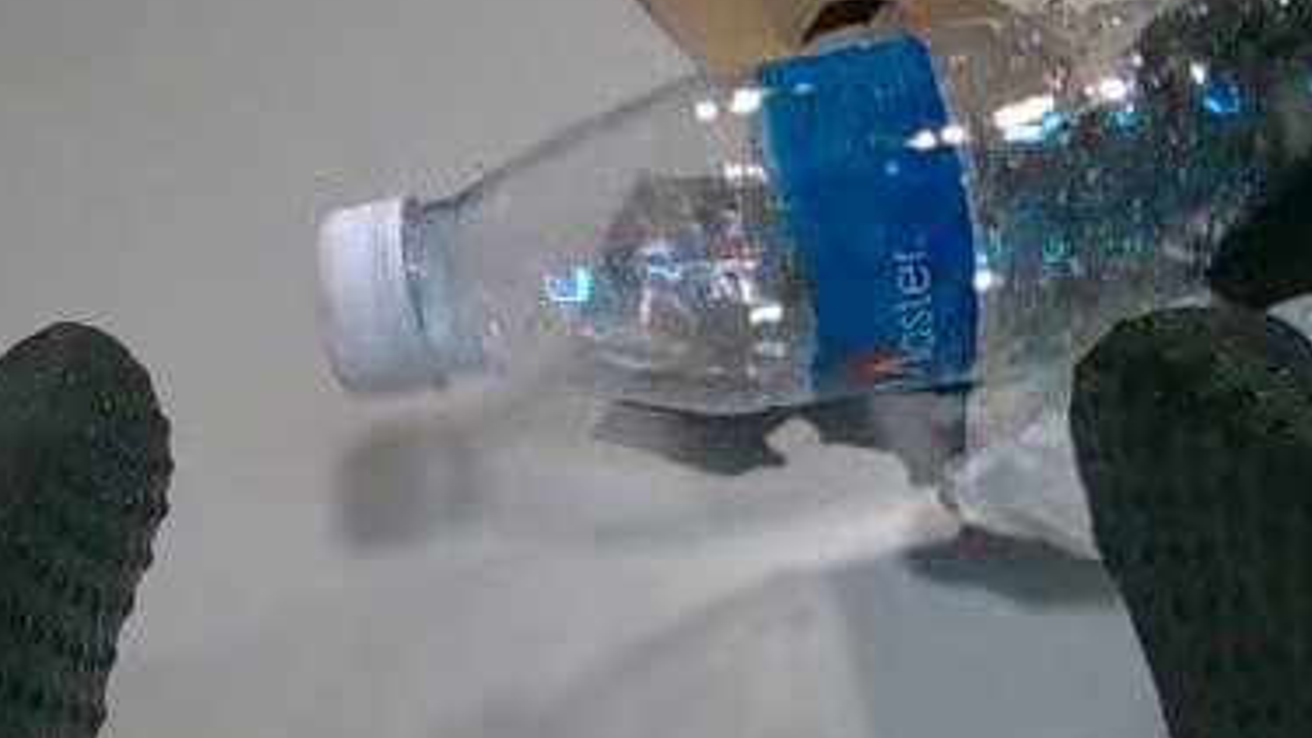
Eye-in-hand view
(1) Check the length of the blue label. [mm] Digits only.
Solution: 48
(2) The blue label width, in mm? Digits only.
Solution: 23
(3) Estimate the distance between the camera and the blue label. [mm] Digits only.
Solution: 189
